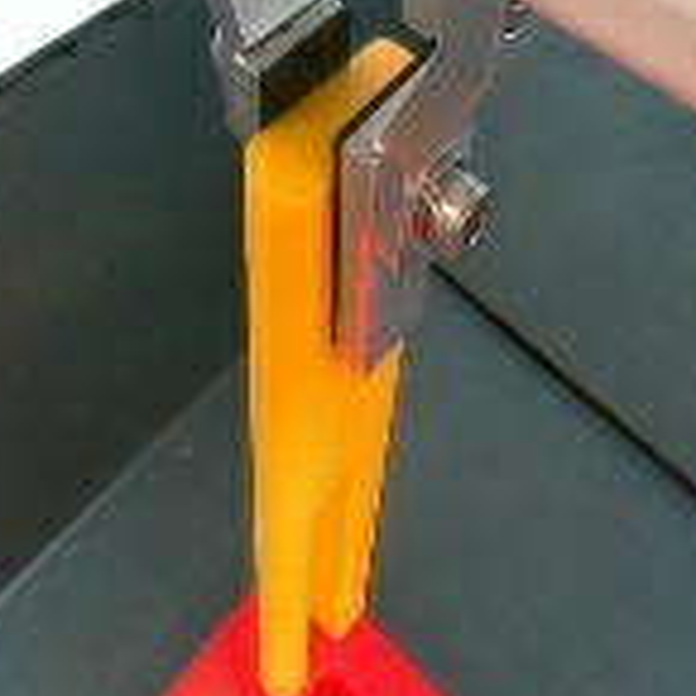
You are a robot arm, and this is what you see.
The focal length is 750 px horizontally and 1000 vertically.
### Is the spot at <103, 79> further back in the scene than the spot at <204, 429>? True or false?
false

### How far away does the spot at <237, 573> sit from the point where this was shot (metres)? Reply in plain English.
The spot at <237, 573> appears at a camera distance of 0.341 m.

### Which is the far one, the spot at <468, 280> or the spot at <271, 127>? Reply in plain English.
Seen from the camera, of the spot at <468, 280> and the spot at <271, 127> the further one is the spot at <468, 280>.

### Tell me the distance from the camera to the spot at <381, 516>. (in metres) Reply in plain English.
The range from the camera to the spot at <381, 516> is 0.361 m.

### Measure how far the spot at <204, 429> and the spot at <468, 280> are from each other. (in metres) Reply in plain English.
The spot at <204, 429> and the spot at <468, 280> are 0.162 m apart.

